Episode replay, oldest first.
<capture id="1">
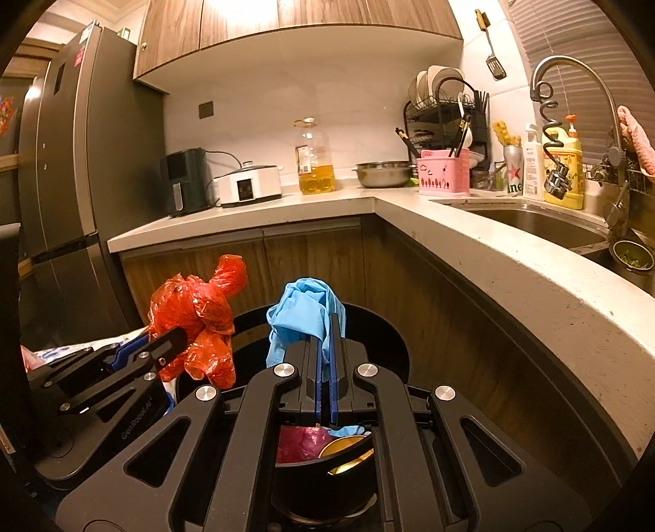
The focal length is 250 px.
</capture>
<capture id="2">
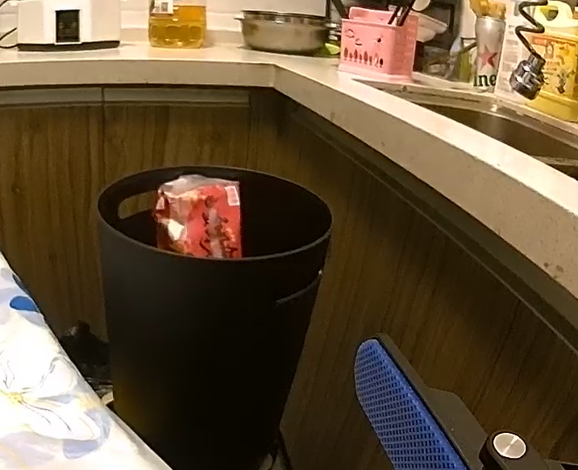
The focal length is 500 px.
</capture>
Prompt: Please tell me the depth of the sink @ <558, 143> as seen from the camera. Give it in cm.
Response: about 75.2 cm

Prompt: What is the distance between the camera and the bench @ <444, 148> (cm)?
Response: about 43.5 cm

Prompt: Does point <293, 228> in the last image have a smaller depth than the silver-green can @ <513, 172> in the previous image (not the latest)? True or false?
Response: true

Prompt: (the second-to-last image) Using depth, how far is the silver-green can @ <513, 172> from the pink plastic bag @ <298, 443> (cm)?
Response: about 92.7 cm

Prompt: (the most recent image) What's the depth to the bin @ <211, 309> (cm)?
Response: about 37.9 cm

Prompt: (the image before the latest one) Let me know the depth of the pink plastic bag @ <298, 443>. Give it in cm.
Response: about 24.5 cm

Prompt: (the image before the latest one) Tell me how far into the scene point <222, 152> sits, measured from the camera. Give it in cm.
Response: about 112.7 cm

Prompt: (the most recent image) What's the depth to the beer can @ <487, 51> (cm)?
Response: about 102.4 cm

